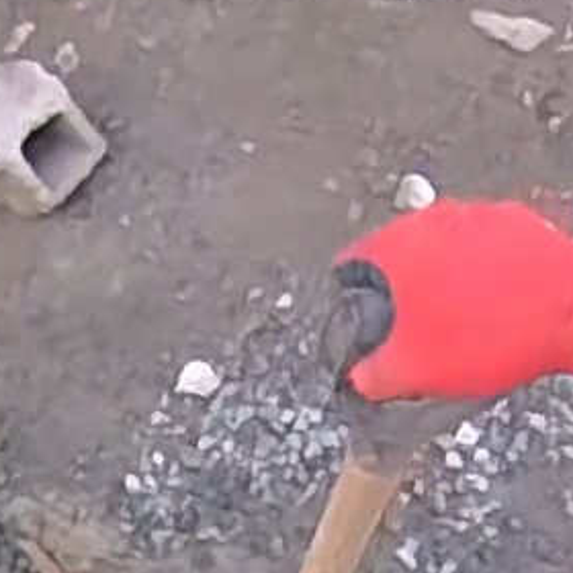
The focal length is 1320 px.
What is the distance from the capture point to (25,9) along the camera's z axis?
205.0 centimetres

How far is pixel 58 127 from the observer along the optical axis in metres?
1.705

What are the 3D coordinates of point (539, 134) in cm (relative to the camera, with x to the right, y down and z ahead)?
(35.5, -21.2, 188.1)

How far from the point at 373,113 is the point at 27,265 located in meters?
0.523

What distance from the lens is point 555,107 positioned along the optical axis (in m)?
1.884

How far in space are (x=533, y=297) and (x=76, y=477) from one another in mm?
1121

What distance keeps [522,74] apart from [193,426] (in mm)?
706

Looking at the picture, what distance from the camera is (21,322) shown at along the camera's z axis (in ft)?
5.574

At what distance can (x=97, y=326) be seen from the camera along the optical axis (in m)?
1.702

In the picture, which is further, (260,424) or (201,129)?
(201,129)

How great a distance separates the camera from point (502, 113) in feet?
6.211

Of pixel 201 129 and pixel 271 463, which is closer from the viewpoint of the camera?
pixel 271 463

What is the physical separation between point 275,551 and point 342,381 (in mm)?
950

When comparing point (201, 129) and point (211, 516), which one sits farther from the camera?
point (201, 129)

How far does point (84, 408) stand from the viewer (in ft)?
5.347

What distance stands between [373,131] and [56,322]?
20.40 inches

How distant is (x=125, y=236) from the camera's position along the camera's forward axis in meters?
1.776

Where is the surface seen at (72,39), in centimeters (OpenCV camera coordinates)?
(-31.3, -35.8, 198.6)

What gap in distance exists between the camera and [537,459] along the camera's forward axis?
1.608 metres

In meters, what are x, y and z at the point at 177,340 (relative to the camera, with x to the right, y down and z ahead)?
(-0.141, 0.071, 1.713)

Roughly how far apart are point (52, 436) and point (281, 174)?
1.577 feet
